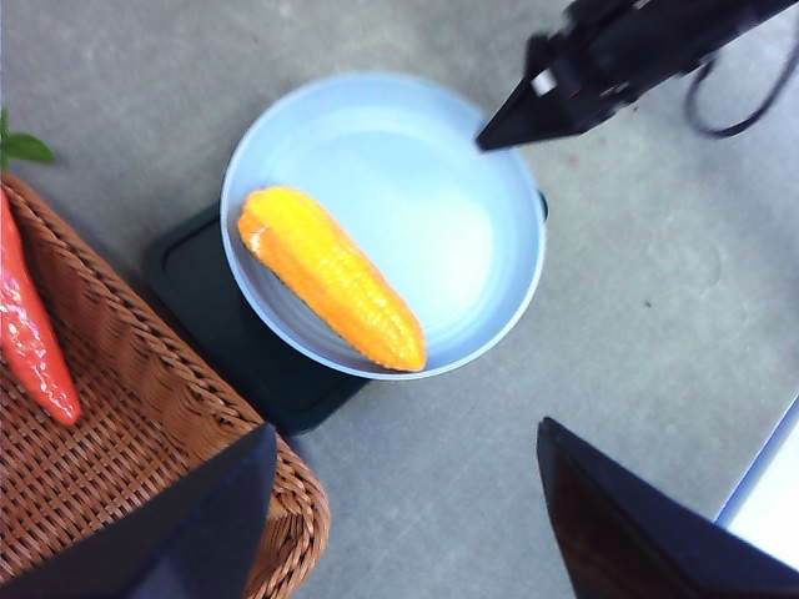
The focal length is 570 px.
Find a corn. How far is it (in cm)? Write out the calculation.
Pixel: (330, 277)
Edge pixels: (249, 194), (426, 360)
Size in pixels = √((426 - 249)² + (360 - 194)²) = 243 px
Physical size ≈ 14.6 cm
Depth = focal length · physical size / size in pixels = 570 · 14.6 / 243 = 34.2 cm
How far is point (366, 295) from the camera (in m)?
0.328
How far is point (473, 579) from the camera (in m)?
0.349
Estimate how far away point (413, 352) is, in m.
0.327
